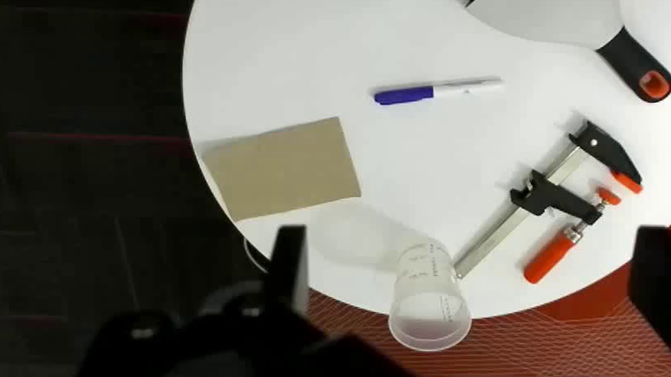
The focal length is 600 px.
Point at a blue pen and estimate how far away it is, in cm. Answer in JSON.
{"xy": [405, 94], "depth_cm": 64.3}
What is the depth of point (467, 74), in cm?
63.7
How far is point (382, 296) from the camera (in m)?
0.81
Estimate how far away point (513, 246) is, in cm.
75.7
